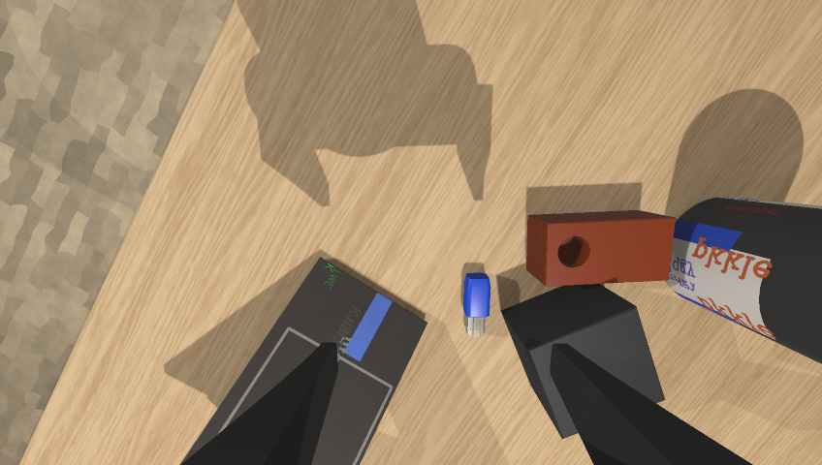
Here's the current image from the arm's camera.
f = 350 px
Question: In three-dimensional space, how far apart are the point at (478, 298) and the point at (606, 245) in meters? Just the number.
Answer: 0.081

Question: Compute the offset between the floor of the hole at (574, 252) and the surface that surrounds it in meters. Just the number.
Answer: 0.017

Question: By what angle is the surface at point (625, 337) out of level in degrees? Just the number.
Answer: 0

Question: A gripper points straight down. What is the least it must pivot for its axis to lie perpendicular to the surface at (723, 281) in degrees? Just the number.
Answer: 90

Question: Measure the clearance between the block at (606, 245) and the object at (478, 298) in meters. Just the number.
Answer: 0.028

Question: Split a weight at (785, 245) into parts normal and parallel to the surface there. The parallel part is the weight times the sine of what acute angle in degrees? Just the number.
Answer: 90

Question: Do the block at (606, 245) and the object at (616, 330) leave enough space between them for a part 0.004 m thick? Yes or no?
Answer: Yes

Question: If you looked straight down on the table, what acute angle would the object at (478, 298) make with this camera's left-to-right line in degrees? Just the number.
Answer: 90

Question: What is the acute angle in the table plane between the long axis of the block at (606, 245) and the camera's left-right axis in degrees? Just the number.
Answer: 2

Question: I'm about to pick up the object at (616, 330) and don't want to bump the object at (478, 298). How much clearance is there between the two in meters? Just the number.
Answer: 0.011

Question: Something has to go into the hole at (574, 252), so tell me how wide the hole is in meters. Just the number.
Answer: 0.019

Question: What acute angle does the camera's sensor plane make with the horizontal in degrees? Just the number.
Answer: 11

